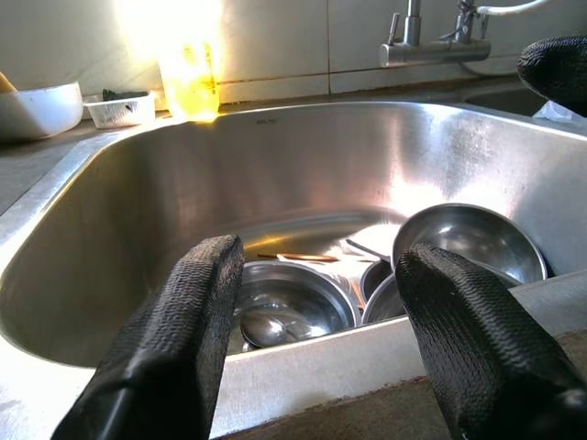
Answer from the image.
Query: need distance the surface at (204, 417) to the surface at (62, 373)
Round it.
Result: About 3 inches.
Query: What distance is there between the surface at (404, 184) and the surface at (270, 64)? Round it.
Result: About 11 inches.
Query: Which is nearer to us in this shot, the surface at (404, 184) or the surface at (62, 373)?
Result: The surface at (62, 373).
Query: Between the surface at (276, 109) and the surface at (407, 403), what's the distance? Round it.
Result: About 19 inches.
